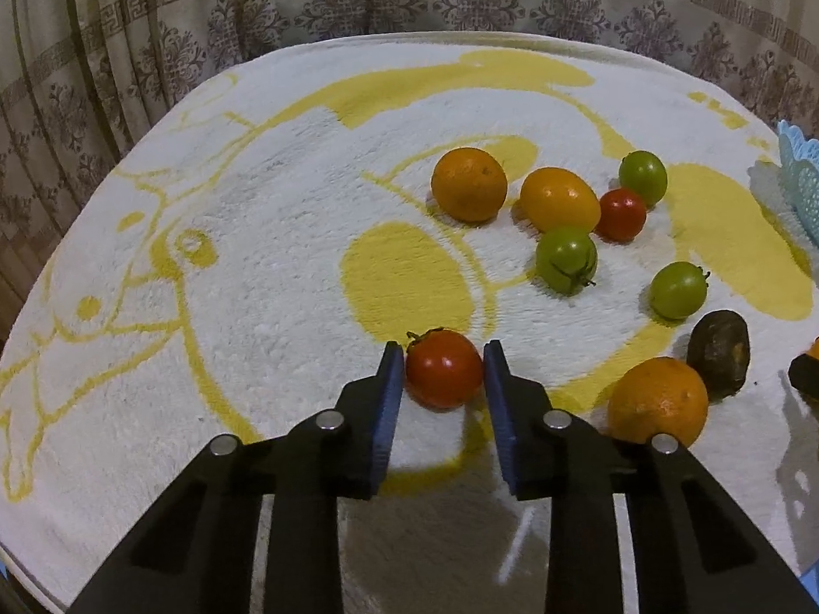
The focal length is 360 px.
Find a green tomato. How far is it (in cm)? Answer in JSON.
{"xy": [565, 259], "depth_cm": 14.5}
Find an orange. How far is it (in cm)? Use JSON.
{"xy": [469, 185], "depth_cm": 17.0}
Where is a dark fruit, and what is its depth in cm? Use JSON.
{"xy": [720, 354], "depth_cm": 11.0}
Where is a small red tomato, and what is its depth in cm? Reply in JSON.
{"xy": [622, 214], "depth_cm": 17.3}
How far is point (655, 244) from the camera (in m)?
0.183
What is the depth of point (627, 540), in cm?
8.5
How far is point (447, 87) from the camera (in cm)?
29.4
